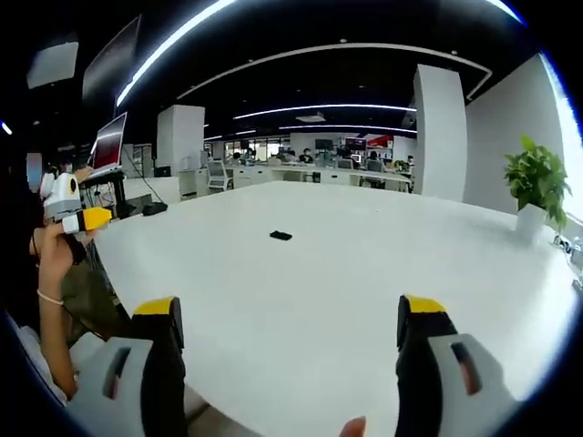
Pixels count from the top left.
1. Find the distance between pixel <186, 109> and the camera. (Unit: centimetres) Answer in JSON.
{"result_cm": 393.7}
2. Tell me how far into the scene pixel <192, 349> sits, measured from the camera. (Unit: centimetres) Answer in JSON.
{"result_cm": 12.9}
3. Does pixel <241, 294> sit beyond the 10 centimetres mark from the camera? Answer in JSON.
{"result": true}
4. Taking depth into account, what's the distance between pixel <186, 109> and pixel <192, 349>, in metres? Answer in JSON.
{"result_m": 5.502}
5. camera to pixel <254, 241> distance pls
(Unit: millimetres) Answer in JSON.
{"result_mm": 365}
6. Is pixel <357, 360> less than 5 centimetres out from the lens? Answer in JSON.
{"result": false}
